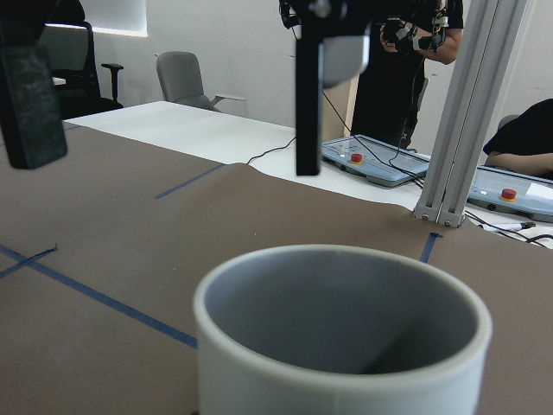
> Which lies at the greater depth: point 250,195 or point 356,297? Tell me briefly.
I think point 250,195.
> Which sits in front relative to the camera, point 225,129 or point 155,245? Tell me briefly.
Point 155,245, it seems.
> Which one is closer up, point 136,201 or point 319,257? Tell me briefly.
point 319,257
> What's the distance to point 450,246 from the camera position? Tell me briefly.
About 554 millimeters.
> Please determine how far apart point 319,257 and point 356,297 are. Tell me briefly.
Approximately 24 millimeters.
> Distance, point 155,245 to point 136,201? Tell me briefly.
Looks like 138 millimeters.
